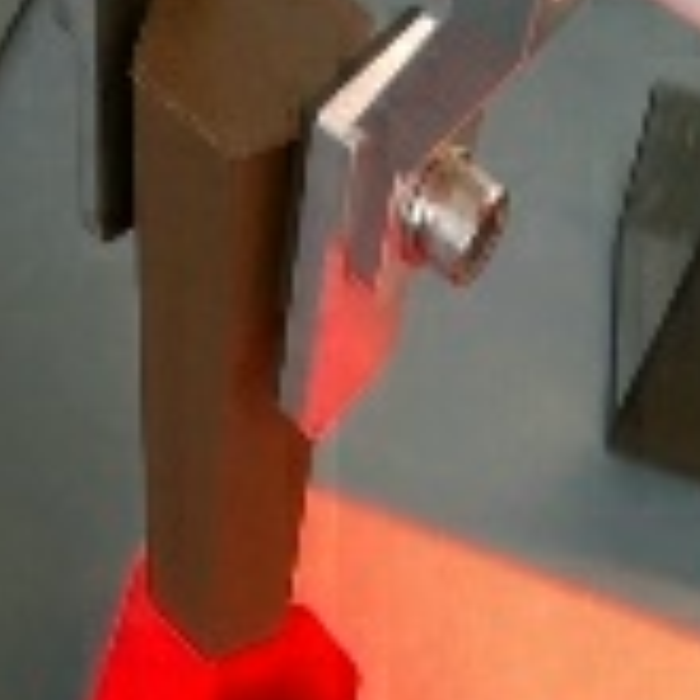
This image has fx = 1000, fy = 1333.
Prompt: Which sits further from the lens, the spot at [486, 696] or the spot at [245, 111]?
Response: Comparing the spot at [486, 696] and the spot at [245, 111], the more distant object is the spot at [486, 696].

Prompt: What's the camera's distance to the spot at [117, 41]?
Response: From the viewpoint of this photo, the spot at [117, 41] is 13.2 cm away.

Prompt: Range to the spot at [143, 633]?
Response: Measured from the camera, the spot at [143, 633] is 22.7 cm away.

Prompt: The spot at [321, 620] closer than 50 cm to the lens? True or false?
Response: true

Prompt: Estimate how far from the lens the spot at [232, 359] is.
Response: The depth at the spot at [232, 359] is 13.7 cm.

